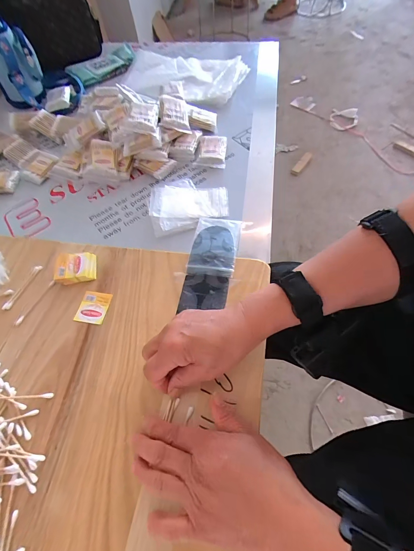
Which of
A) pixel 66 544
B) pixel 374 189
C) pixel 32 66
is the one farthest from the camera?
pixel 374 189

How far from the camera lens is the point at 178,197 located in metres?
0.513

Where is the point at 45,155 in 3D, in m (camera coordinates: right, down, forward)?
(-0.349, -0.261, 0.608)

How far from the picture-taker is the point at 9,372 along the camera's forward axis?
1.091 ft

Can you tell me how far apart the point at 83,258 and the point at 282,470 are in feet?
1.126

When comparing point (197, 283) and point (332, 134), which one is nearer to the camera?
point (197, 283)

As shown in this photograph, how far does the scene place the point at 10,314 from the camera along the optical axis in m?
0.371

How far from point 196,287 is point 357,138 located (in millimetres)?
1340

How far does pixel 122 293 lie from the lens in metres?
0.377

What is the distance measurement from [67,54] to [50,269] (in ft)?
2.556

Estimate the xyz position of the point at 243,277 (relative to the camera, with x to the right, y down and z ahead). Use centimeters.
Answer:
(4.9, 0.2, 37.7)

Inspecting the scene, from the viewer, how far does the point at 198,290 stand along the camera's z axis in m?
0.371

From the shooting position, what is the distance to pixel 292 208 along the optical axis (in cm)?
109.6

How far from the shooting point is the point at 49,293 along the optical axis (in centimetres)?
38.5

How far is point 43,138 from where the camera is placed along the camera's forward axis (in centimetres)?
63.7

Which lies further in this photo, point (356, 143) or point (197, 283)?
point (356, 143)

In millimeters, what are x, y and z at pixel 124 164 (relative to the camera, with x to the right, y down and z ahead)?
(-164, -221, 562)

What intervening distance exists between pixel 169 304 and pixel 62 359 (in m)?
0.143

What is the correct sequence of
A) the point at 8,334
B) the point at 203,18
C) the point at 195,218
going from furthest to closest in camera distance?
the point at 203,18
the point at 195,218
the point at 8,334

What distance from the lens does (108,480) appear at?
27.3 cm

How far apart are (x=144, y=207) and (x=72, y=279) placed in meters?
0.209

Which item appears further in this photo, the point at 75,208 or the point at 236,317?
the point at 75,208

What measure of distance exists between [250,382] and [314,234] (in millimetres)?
875
